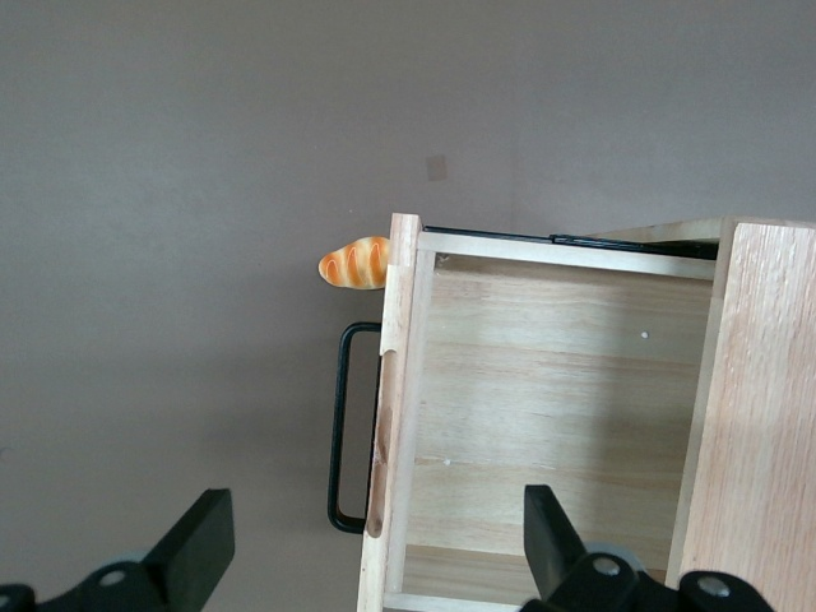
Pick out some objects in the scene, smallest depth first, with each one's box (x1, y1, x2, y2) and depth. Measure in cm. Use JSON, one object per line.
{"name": "wooden drawer cabinet", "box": [358, 214, 816, 612], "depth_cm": 42.2}
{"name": "toy bread", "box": [319, 237, 389, 289], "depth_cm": 59.0}

